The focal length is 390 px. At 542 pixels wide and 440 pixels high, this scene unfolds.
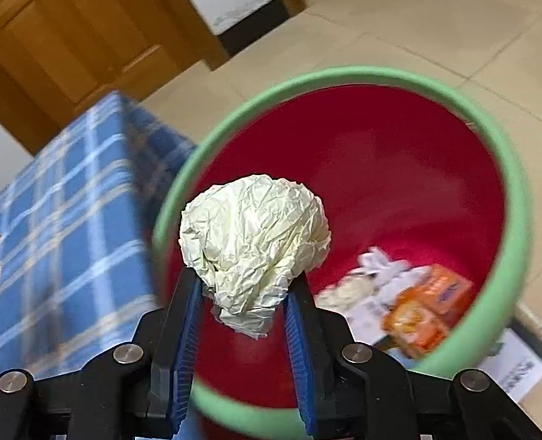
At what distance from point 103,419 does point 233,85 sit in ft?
4.985

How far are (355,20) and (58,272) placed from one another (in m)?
1.454

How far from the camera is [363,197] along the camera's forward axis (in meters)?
0.362

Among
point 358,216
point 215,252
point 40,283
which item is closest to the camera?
point 215,252

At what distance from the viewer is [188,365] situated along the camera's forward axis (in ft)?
0.286

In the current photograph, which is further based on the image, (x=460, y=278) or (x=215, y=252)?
(x=460, y=278)

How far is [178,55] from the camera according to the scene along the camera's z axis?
1.705 meters

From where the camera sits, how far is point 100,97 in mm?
1682

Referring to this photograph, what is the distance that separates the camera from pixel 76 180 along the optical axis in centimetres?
33.3

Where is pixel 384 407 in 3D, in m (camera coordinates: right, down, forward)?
(0.022, 0.036, 0.066)

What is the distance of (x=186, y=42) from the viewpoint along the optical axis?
1675mm

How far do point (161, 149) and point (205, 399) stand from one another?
35.0cm

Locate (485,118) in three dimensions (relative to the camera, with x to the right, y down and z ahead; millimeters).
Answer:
(120, -53, 188)

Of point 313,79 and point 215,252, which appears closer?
point 215,252

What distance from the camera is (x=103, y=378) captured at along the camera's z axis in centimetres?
7.1

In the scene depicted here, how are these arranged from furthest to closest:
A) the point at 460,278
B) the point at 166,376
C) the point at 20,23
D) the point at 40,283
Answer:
the point at 20,23, the point at 460,278, the point at 40,283, the point at 166,376

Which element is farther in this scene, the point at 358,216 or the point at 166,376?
the point at 358,216

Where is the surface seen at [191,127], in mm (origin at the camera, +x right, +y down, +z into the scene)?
(-302, -351, 1424)

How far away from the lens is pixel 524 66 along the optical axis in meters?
0.853

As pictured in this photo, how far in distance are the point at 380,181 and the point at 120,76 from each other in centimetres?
167.5

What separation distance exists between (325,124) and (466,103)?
0.400 feet

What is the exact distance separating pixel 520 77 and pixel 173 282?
3.391ft

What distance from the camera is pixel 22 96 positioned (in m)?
1.479
